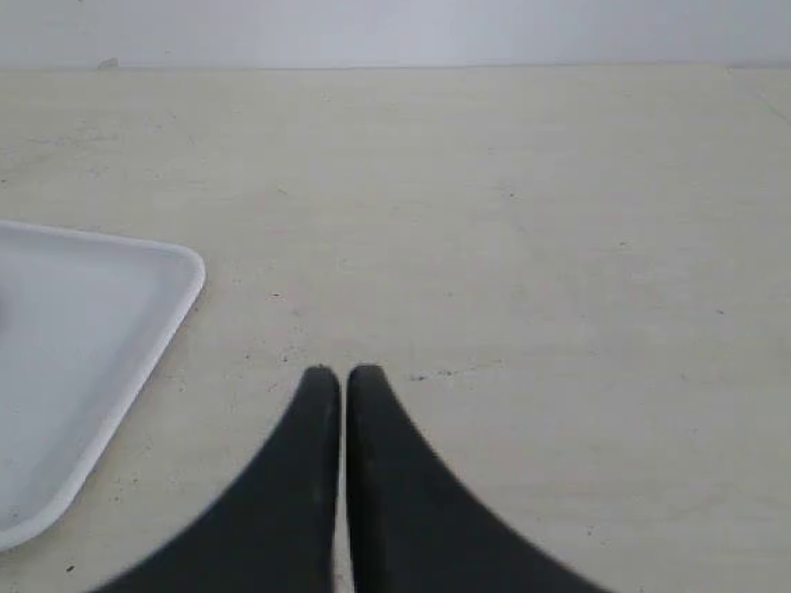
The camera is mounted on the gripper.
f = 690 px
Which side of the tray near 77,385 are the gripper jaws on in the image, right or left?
right

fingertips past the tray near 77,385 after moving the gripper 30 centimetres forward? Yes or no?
yes

